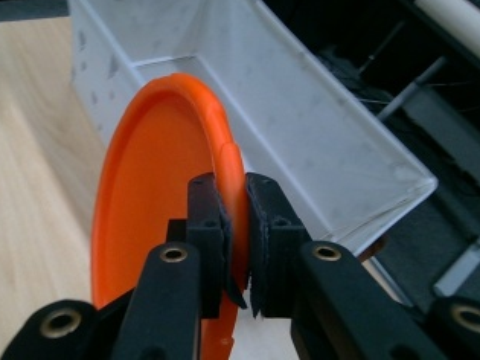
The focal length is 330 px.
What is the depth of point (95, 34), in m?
0.393
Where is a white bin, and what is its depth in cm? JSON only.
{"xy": [313, 141], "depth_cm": 53.2}
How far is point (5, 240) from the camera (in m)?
0.407
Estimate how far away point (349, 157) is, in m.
0.486
